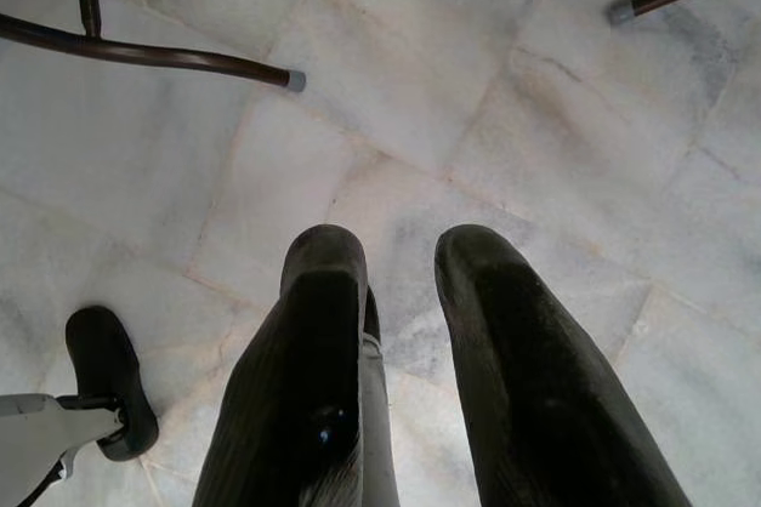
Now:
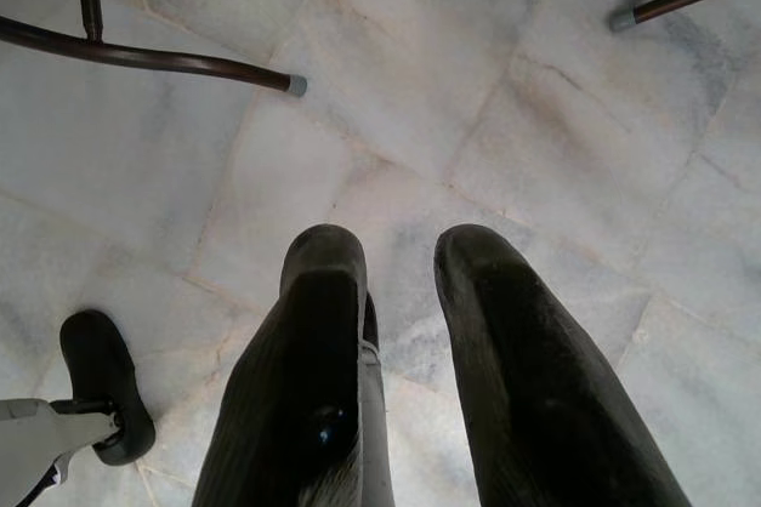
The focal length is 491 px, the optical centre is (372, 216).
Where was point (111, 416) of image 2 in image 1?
[115, 412]
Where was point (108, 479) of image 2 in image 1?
[112, 475]
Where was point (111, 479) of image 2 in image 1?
[115, 475]
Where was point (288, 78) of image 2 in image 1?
[287, 73]
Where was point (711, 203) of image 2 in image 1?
[711, 194]
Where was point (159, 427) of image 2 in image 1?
[162, 423]
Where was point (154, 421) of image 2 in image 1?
[158, 417]
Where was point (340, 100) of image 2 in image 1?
[339, 95]
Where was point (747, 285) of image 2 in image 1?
[746, 276]
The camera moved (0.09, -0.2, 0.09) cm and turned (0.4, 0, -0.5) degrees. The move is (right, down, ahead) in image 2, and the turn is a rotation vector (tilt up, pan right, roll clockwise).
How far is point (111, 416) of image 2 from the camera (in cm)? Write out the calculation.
Match in image 1: (115, 412)
Lens distortion: small
With the camera's turn undone = (115, 412) rotated by (-0.4, 0, 0.5) degrees = (113, 414)
Disparity in x = 113 − 111 = 2 px, too small to triangulate
Depth by eye ≈ 58.0 cm
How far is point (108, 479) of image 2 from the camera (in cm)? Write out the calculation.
Match in image 1: (112, 475)
Lens distortion: small
With the camera's turn undone = (112, 475) rotated by (-0.4, 0, 0.5) degrees = (109, 477)
Disparity in y = 477 − 479 = -2 px, too small to triangulate
Depth by eye ≈ 64.3 cm
